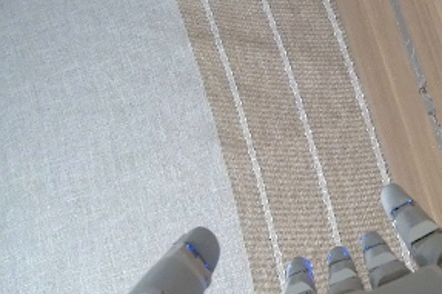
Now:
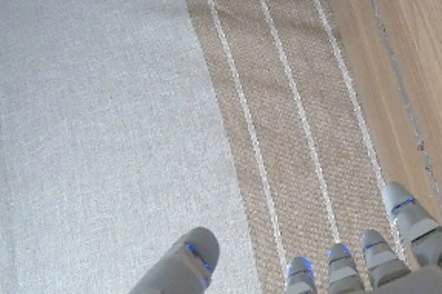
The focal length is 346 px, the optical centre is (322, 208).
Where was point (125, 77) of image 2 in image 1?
[92, 33]
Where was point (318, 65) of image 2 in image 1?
[305, 17]
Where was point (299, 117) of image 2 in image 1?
[286, 75]
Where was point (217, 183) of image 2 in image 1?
[198, 149]
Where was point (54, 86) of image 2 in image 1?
[13, 44]
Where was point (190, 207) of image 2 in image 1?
[170, 175]
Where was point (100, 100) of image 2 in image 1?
[66, 59]
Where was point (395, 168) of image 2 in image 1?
[391, 125]
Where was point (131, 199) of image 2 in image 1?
[104, 167]
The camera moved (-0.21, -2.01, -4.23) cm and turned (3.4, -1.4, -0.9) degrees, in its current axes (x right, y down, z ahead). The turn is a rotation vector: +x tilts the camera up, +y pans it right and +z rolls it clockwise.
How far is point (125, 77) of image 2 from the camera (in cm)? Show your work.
In image 1: (92, 33)
Lens distortion: small, but non-square pixels can throw off triangulation
Estimated depth ≈ 71.7 cm
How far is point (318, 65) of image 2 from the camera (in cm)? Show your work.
In image 1: (305, 17)
Lens distortion: small, but non-square pixels can throw off triangulation
Estimated depth ≈ 68.3 cm
